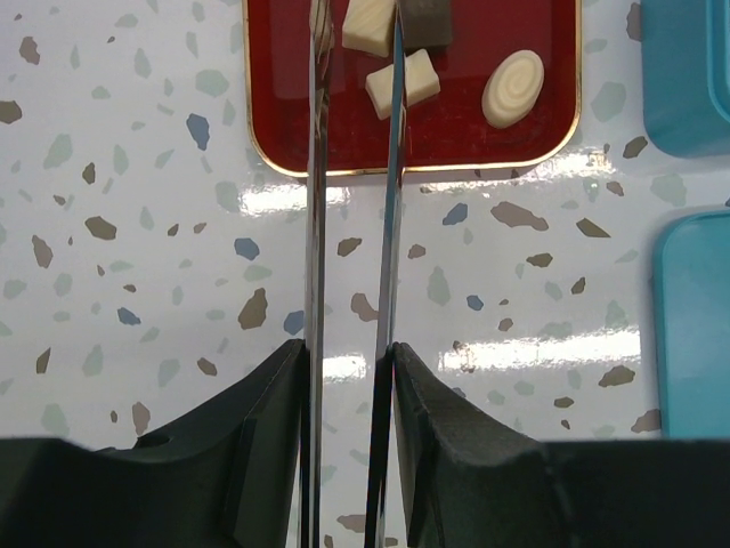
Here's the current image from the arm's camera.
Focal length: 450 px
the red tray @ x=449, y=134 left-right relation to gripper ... right
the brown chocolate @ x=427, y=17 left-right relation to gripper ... right
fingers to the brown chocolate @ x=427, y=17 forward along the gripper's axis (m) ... 0.16
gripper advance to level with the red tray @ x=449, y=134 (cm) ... 14
